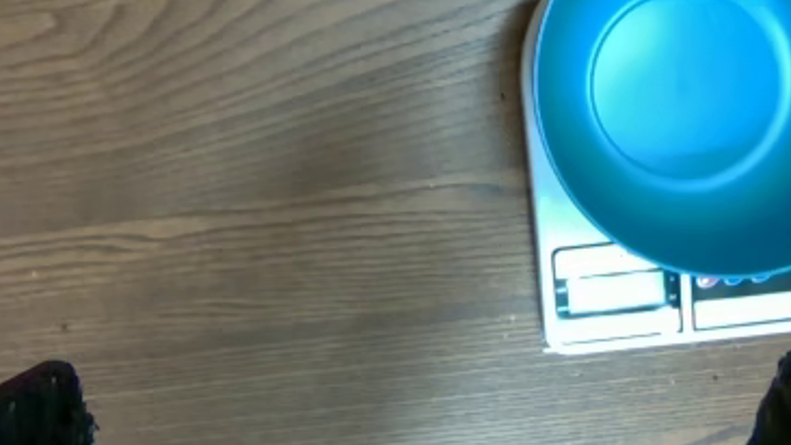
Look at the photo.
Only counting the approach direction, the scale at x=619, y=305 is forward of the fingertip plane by 23.5 cm.
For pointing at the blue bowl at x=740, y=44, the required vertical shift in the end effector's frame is down.
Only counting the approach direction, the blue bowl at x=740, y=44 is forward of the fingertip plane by 27.4 cm.
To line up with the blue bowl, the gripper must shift right.
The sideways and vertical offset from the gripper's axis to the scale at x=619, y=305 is 10.1 cm right and 16.8 cm down.
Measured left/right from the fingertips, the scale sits 10.1 cm right.
